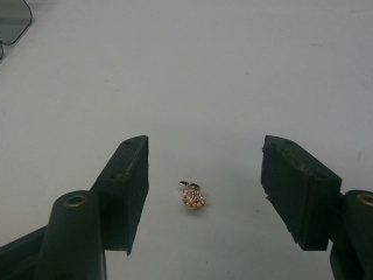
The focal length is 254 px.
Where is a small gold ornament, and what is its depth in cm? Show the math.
Position in the image: (192, 195)
Edge pixels: (185, 180), (198, 208)
Size in the image = √((198 − 185)² + (208 − 180)²) = 31 px
True size ≈ 2.0 cm
Depth = focal length × true size ÷ size in the image = 254 × 2.0 ÷ 31 = 16.4 cm
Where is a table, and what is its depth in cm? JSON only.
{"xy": [262, 70], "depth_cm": 20.6}
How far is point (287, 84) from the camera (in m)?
0.195
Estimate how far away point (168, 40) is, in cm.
24.6
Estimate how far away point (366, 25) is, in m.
0.210
